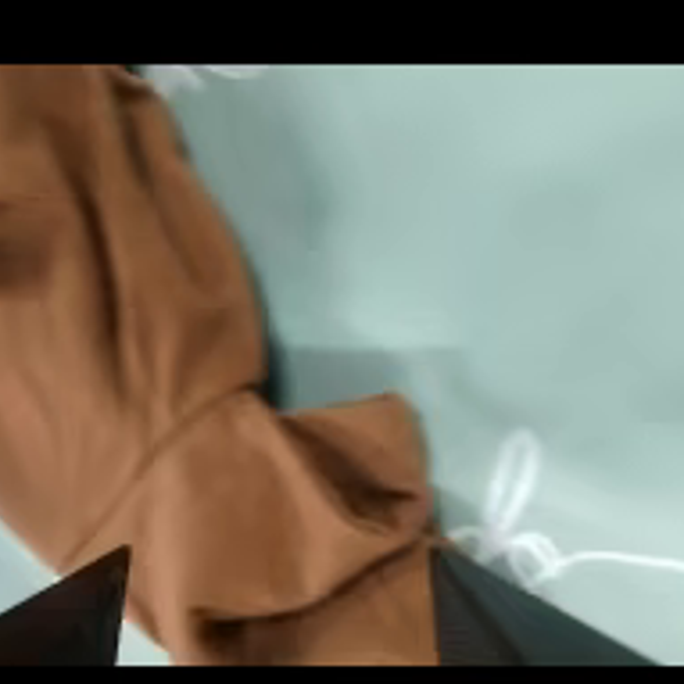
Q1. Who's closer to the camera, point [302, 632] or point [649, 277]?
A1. Point [649, 277].

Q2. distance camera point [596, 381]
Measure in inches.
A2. 6.5 inches.

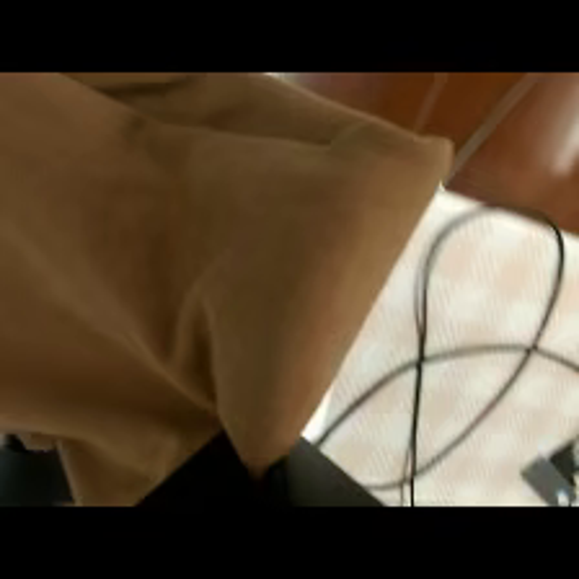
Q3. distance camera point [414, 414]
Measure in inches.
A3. 22.5 inches.

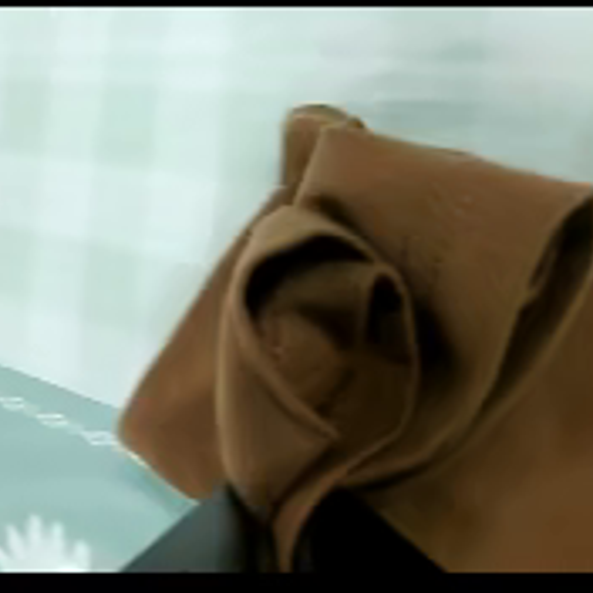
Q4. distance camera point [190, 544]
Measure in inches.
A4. 5.5 inches.

